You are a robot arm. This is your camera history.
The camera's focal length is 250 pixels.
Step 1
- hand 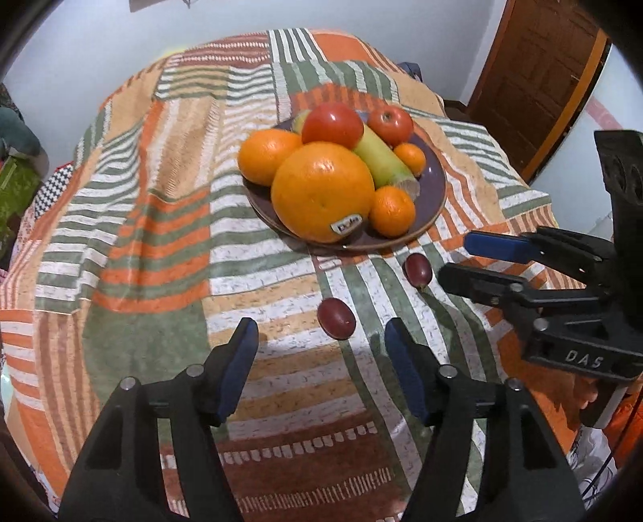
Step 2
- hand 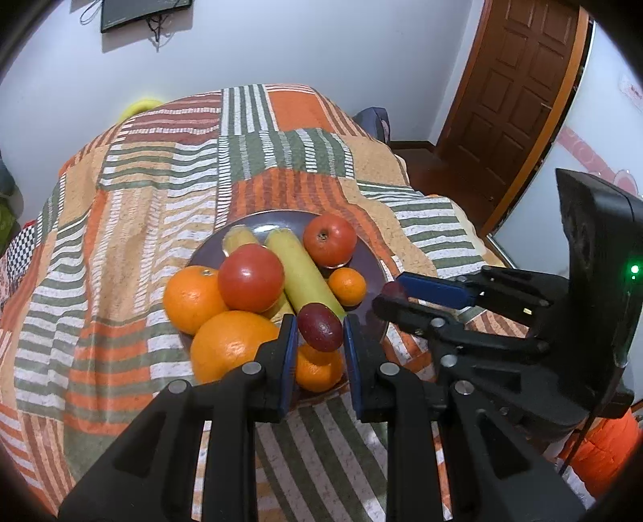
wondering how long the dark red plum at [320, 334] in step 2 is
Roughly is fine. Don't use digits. Twenty-seven millimetres.
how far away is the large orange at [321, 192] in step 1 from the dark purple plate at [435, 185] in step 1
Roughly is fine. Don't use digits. One hundred thirty-one millimetres.
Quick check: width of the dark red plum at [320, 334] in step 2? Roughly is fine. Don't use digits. Nineteen millimetres.
